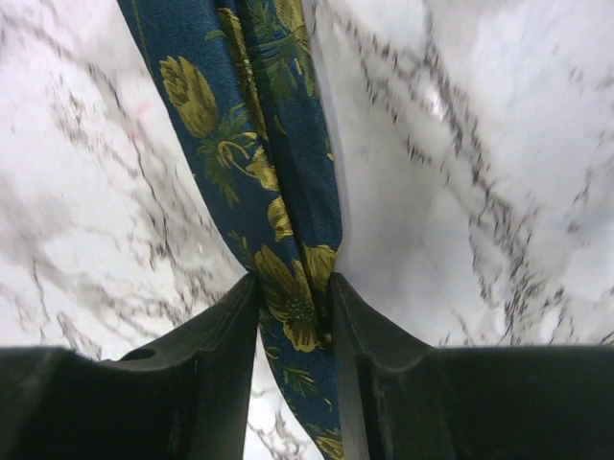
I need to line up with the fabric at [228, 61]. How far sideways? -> That's 0.016 metres left.
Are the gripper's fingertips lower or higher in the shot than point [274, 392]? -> In the shot, the gripper's fingertips appear higher than point [274, 392].
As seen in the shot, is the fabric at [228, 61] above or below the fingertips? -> The fabric at [228, 61] appears above the fingertips in the shot.
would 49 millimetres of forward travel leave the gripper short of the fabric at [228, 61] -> no
